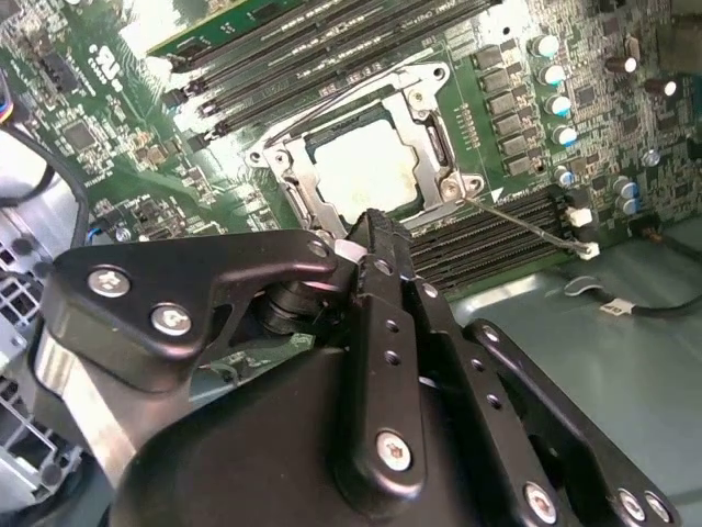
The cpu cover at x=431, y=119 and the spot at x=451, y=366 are 14.2 cm apart.
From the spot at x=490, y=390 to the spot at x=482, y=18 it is 16.3 cm.
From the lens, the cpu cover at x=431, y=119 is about 20.2 cm away.
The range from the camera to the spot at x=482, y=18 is 18.2 cm.
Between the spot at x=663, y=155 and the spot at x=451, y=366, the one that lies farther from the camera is the spot at x=663, y=155.
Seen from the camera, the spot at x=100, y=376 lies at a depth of 6.7 cm.
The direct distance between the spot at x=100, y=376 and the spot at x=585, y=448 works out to 9.1 cm.
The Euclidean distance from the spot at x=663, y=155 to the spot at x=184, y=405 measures 23.8 cm.
